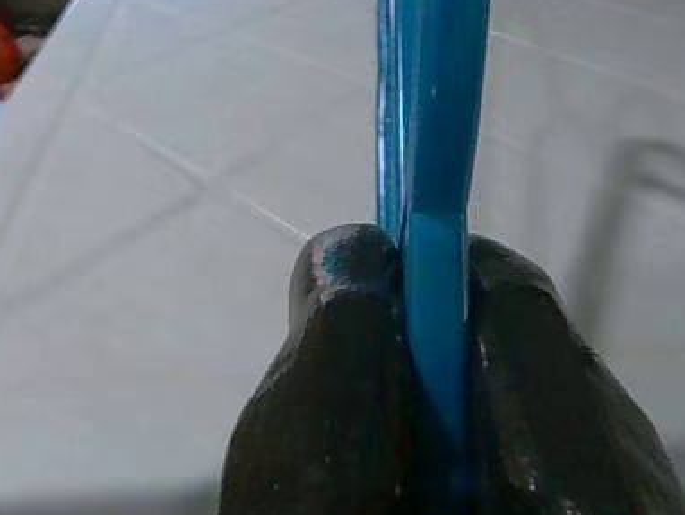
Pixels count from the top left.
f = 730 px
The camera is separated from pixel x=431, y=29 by 7.2 centimetres.
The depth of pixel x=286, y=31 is 42.5 centimetres.
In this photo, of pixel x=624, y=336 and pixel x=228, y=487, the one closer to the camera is pixel x=228, y=487.
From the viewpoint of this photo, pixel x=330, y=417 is 6.4 centimetres away.
